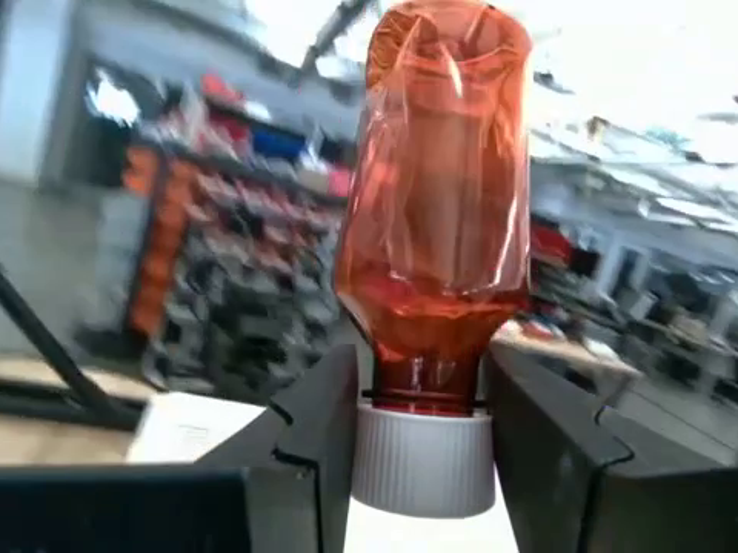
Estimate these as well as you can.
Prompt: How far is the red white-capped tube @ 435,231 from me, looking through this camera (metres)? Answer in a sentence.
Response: That's 0.10 m.

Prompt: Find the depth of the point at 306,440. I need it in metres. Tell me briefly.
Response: Roughly 0.06 m from the viewpoint.

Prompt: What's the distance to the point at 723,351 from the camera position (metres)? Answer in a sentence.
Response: That's 3.92 m.

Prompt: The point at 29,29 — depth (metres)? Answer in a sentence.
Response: Its depth is about 3.98 m.

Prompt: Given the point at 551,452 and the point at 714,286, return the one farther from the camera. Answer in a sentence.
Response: That would be the point at 714,286.

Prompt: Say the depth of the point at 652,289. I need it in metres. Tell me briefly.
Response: 4.20 m, roughly.

